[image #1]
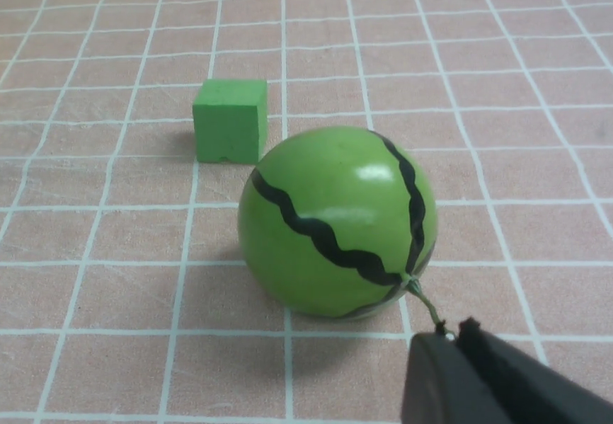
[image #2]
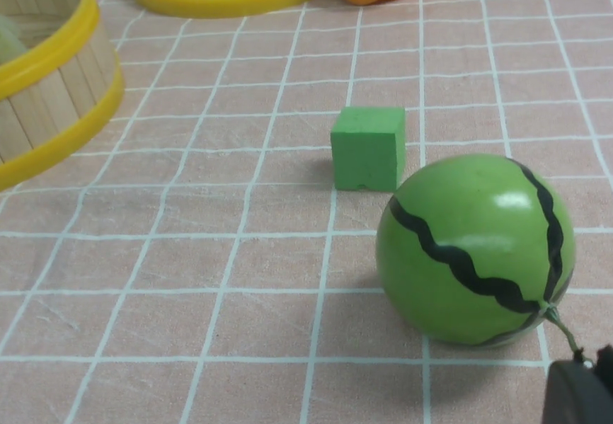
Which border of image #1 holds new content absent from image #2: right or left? right
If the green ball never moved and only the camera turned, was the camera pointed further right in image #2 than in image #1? no
